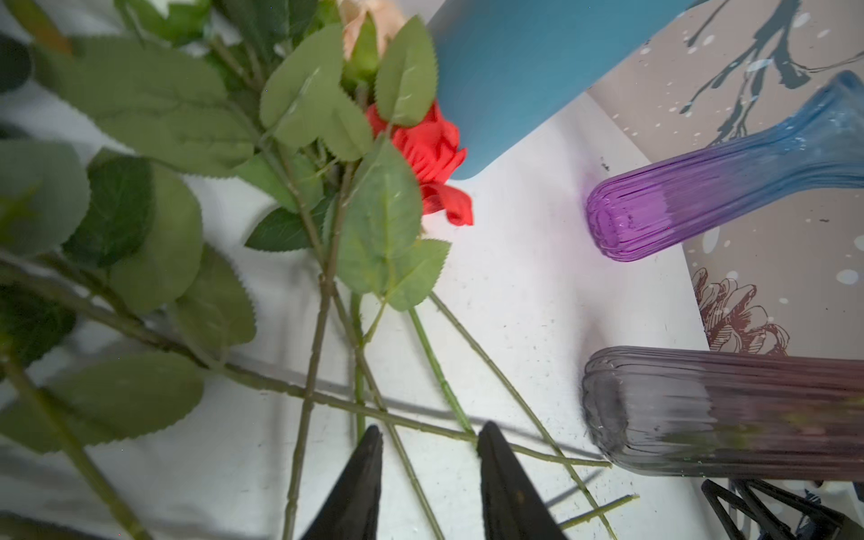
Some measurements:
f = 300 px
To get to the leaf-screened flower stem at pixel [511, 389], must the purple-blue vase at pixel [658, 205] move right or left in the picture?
left
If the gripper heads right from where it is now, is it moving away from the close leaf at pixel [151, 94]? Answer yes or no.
yes
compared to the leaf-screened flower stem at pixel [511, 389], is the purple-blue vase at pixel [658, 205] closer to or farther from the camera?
farther
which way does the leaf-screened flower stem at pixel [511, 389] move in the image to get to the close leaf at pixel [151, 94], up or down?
up
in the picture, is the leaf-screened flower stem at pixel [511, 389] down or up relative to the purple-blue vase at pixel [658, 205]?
down
